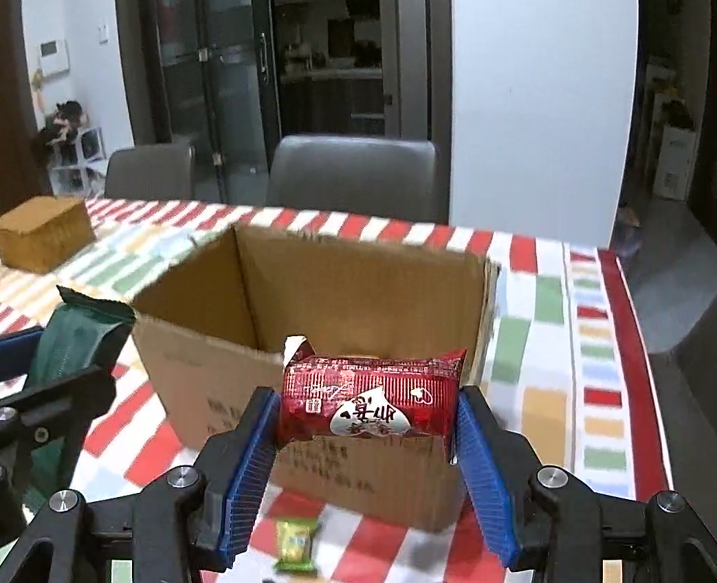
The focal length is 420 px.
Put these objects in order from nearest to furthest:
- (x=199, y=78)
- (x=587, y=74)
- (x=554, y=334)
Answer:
(x=554, y=334) < (x=587, y=74) < (x=199, y=78)

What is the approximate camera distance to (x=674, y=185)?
2.661m

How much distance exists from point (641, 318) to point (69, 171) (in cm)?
297.4

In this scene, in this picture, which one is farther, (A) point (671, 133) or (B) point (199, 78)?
(A) point (671, 133)

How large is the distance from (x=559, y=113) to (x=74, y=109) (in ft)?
7.706

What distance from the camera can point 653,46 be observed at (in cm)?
281.4

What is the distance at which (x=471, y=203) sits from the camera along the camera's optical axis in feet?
4.703

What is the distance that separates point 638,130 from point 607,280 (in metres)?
3.596

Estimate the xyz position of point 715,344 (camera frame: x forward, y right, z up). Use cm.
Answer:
(55.7, 63.7, -9.9)

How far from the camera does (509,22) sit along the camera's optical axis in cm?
105.4

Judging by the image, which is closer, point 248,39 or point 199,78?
point 248,39

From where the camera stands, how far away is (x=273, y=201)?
0.897m

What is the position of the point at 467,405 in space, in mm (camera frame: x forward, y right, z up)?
(101, 27, -29)

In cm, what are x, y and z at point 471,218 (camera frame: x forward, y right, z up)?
(146.4, 40.4, 25.8)

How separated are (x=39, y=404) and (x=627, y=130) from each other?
1.475 m

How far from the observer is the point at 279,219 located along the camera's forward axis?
74.9cm

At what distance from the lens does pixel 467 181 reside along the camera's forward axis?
1396 mm

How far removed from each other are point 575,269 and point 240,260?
0.459 m

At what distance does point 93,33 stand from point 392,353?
7.686 feet

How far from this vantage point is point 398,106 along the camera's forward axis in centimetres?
160.6

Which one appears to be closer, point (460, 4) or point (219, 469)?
point (219, 469)

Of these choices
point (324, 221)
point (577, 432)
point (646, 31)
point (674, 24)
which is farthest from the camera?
point (646, 31)

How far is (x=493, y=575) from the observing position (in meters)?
0.236
